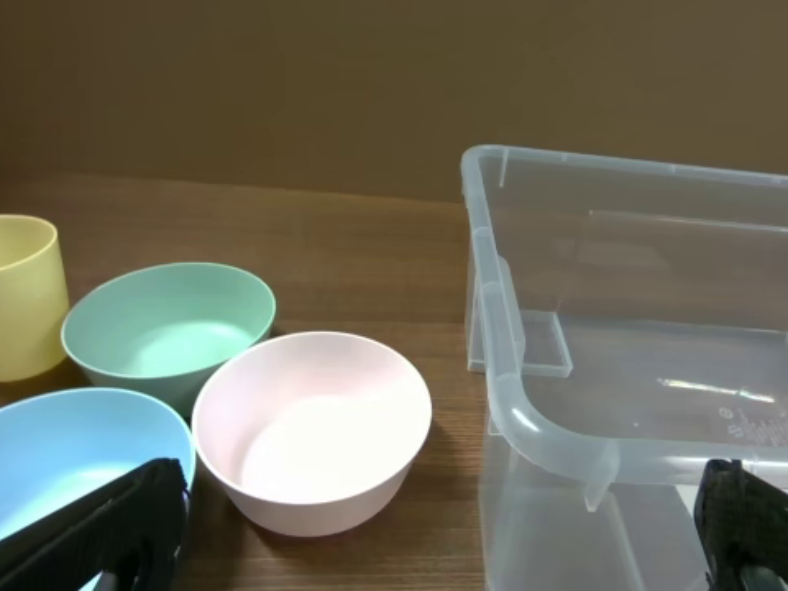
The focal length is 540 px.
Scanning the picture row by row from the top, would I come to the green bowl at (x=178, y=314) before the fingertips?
yes

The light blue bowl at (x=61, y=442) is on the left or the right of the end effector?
left

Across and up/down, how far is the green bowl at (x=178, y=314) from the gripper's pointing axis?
left: 18.8 cm; down: 10.4 cm

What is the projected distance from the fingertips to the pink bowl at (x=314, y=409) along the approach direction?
about 18.8 cm

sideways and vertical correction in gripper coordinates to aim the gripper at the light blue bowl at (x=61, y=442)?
left: 19.1 cm; down: 11.0 cm

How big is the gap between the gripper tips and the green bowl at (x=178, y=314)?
about 33.8 cm

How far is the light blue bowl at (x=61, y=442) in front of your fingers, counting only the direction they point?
about 13.4 cm

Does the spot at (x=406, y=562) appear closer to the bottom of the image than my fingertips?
yes

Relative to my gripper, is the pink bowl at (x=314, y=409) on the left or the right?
left

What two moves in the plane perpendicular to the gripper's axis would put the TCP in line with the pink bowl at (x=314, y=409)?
left: 7.8 cm; down: 13.1 cm

